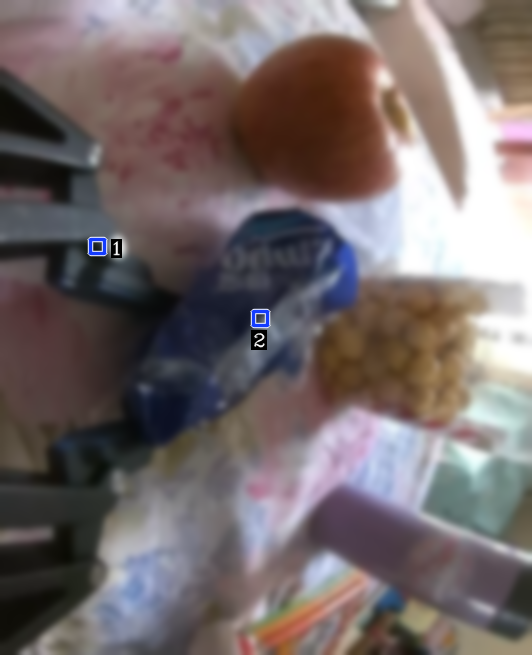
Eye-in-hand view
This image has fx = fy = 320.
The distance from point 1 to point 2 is 0.045 m.
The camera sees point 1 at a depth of 0.069 m.
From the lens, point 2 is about 0.085 m away.
